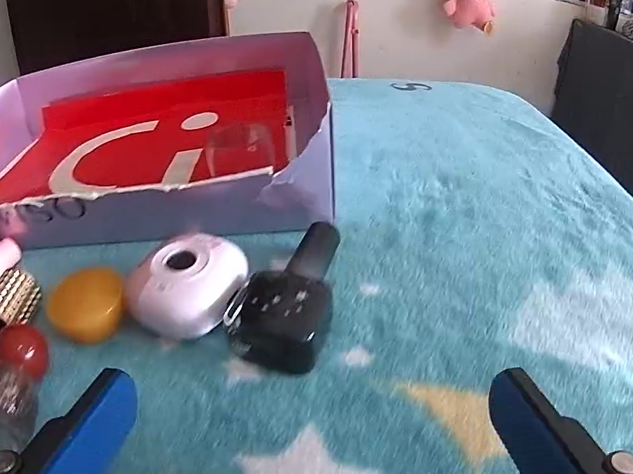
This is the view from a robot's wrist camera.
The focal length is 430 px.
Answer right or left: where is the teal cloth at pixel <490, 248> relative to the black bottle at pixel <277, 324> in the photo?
right
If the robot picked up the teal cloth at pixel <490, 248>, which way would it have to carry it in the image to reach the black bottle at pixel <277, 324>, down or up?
down
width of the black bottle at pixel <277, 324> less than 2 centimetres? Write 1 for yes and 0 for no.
0
